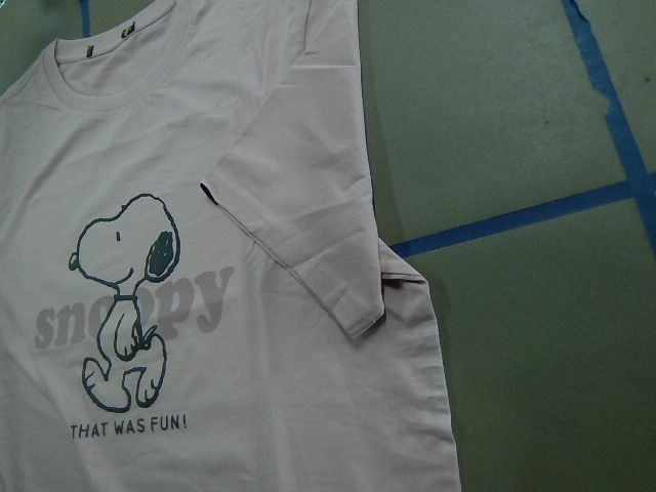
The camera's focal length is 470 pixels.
Operator: How far is the point at 555,196 to the point at 534,54 in centimeters?
Robot: 9.1 cm
Operator: If you measured from the camera, would the point at 532,337 or the point at 460,22 be closer?
Robot: the point at 532,337
Operator: Tell me if the point at 555,196 is beyond 10 cm from the camera. (Y/N)
Robot: Y
Operator: What's the distance to the point at 44,431 from the camera position in centimeters?
Robot: 39.0 cm
